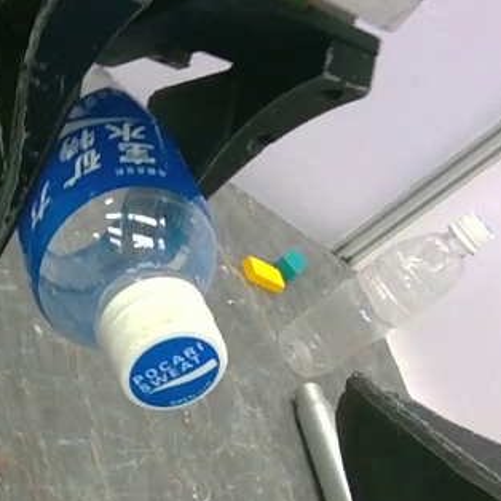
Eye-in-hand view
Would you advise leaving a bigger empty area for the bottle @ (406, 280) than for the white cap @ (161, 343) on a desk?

yes

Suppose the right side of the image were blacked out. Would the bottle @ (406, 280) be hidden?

yes

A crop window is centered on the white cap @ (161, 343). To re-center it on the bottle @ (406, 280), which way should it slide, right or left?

right

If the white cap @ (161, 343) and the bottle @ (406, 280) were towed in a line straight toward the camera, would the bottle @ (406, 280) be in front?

no

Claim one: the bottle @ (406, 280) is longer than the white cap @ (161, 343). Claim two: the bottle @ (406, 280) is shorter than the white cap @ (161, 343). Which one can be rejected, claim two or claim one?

claim two

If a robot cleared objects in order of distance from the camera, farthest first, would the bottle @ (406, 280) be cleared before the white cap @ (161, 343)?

yes

